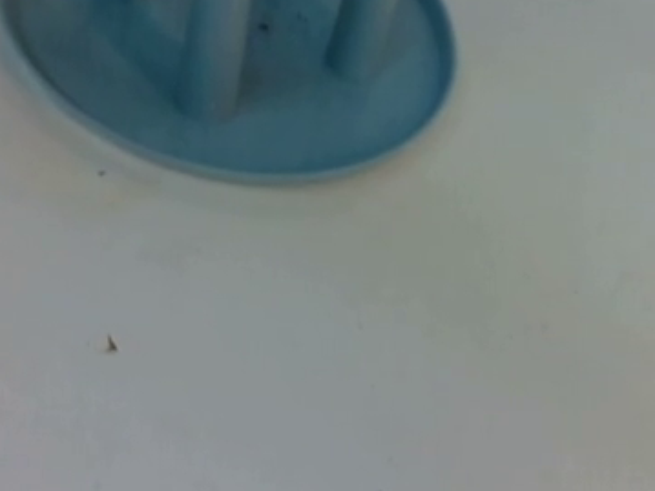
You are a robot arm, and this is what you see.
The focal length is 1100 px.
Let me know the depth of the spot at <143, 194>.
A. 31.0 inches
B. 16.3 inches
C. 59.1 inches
B
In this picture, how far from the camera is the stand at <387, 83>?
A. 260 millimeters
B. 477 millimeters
B
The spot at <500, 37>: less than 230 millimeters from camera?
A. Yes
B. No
B
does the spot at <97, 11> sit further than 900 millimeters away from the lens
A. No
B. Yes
A
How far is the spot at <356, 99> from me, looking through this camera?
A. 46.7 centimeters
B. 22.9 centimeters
A
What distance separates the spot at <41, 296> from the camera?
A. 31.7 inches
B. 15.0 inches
B
